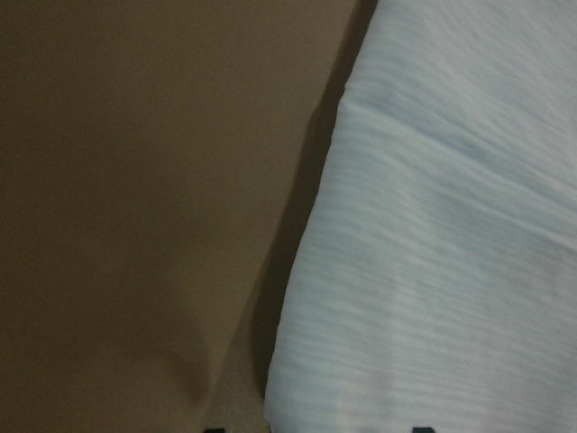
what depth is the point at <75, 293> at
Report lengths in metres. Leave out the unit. 0.151
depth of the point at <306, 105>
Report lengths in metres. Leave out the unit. 0.174
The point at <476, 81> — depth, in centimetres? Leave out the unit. 19.1
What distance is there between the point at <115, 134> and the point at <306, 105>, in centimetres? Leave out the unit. 7.6
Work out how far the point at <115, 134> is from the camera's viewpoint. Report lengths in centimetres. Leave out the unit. 15.4
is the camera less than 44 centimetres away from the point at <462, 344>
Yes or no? Yes.
